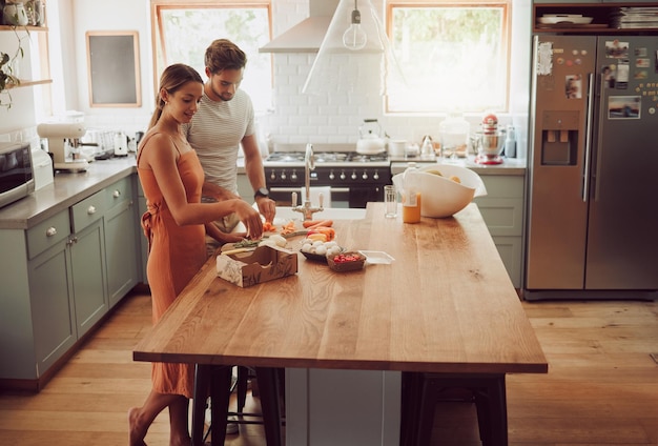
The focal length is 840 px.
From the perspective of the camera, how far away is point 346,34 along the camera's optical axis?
4184 mm

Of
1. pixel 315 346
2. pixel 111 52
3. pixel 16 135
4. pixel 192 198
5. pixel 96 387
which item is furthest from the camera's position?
pixel 111 52

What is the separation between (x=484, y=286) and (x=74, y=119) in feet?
13.8

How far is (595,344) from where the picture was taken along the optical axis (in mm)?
4969

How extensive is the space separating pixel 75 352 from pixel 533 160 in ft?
10.3

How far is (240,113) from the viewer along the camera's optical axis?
4.00 metres

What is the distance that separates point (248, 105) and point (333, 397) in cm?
179

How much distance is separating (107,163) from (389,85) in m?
2.22

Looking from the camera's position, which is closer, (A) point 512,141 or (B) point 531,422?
(B) point 531,422

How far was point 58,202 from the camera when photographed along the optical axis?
14.7ft

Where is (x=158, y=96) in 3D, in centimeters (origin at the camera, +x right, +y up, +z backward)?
(-67, 49, -330)

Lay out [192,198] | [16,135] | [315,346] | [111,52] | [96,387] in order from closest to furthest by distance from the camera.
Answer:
[315,346] < [192,198] < [96,387] < [16,135] < [111,52]

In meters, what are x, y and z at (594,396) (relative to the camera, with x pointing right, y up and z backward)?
(1.33, -0.87, -4.25)

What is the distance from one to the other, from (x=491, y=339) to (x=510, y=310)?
0.28 m

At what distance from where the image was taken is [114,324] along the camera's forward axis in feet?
17.7

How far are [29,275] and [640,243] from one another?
3879mm

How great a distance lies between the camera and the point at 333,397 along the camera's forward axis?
2777 mm

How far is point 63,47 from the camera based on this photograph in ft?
20.8

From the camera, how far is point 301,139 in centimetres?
655

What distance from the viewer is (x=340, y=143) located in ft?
21.4

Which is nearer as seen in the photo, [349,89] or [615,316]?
[349,89]

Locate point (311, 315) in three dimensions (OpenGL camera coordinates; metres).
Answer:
(-0.06, -0.30, -2.73)

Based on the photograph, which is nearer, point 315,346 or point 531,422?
point 315,346
